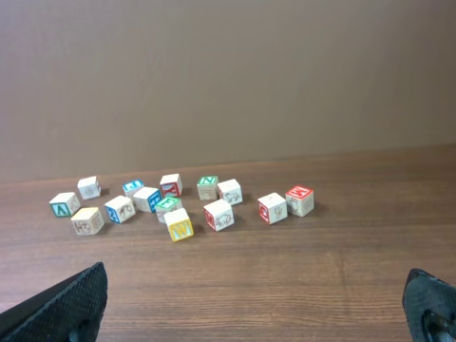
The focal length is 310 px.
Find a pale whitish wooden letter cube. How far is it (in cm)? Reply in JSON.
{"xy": [272, 203], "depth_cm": 42.9}
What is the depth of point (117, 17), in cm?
53.5
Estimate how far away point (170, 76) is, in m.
0.57
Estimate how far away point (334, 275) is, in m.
0.33
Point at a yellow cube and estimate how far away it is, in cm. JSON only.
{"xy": [177, 218], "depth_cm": 42.1}
